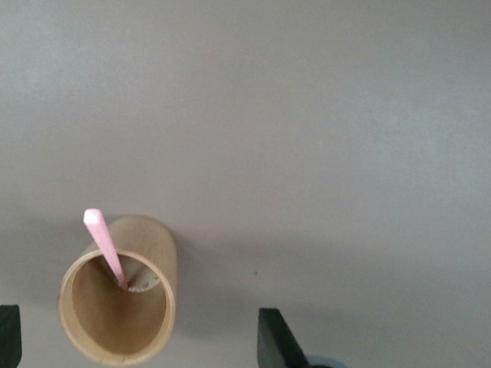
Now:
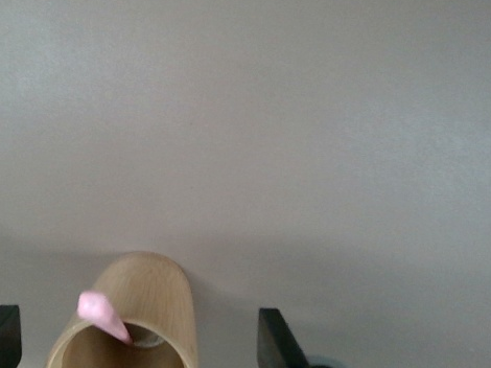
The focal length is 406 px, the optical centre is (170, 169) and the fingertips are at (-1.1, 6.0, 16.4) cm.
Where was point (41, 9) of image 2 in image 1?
[45, 15]
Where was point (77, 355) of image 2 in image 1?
[84, 286]
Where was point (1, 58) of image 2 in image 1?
[13, 56]
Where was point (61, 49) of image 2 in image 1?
[63, 48]
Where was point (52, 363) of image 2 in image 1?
[65, 286]
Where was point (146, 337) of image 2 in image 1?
[139, 283]
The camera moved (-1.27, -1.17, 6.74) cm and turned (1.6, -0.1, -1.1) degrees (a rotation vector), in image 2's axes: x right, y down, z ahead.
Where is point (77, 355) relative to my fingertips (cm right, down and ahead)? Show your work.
Same point in image 1: (84, 286)
Lens distortion: small
With the camera's turn undone = (84, 286) rotated by (-1.6, 0.1, 1.1) degrees = (82, 297)
Parallax in y = 297 - 355 = -58 px
Pixels from centre = 297 - 169 = 128 px
Depth = (focal length * move down - pixels from centre * move ahead) / parallax = (406 * (-1.17) - 128 * 6.74) / (-58) = (-475.02 - 862.72) / (-58) = -1337.74 / (-58) = 23.1 cm
Right of the camera = (x - centre x) * depth / focal length = (77 - 170) * 23.1 / 406 = -5.3 cm
Down from the camera = (y - centre y) * depth / focal length = (355 - 169) * 23.1 / 406 = 10.6 cm
From the fingertips = (right, down, depth) - fingertips = (-5.3, 10.6, 23.1) - (-1.1, 6.0, 16.4) = (-4.2, 4.6, 6.7) cm
If I closed now, would that point be between the fingertips? no
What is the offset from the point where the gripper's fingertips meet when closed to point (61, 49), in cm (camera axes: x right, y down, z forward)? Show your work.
Same point in image 1: (63, 48)
Lens distortion: small
With the camera's turn undone = (63, 48) rotated by (-1.6, 0.1, 1.1) degrees = (67, 58)
Parallax in y = 58 - 49 = 9 px, too small to triangulate
Depth by eye ~ 30.7 cm
Right of the camera = (x - centre x) * depth / focal length = (61 - 170) * 30.7 / 406 = -8.2 cm
Down from the camera = (y - centre y) * depth / focal length = (49 - 169) * 30.7 / 406 = -9.1 cm
From the fingertips = (right, down, depth) - fingertips = (-8.2, -9.1, 30.7) - (-1.1, 6.0, 16.4) = (-7.1, -15.1, 14.3) cm
If I closed now, would that point be between the fingertips? no
